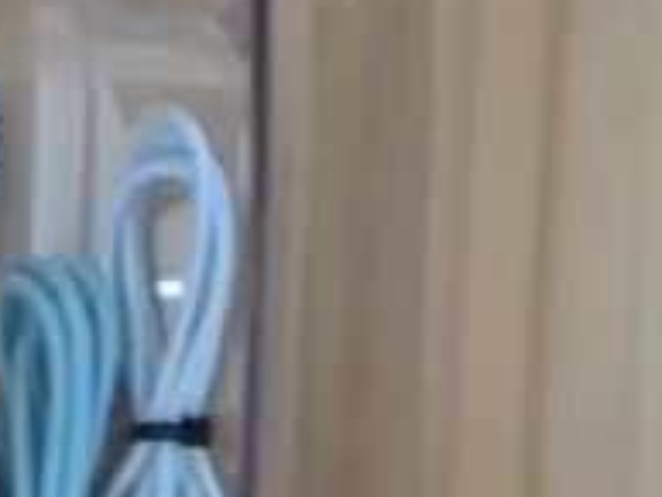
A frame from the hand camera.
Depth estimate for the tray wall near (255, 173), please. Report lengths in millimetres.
240
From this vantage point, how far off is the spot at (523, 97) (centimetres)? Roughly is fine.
24
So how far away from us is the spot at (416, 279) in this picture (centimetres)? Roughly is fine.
23
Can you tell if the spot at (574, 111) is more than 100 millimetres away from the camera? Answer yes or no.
Yes.
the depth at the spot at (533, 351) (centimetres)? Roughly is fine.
23
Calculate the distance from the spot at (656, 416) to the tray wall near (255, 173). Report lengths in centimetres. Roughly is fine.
10
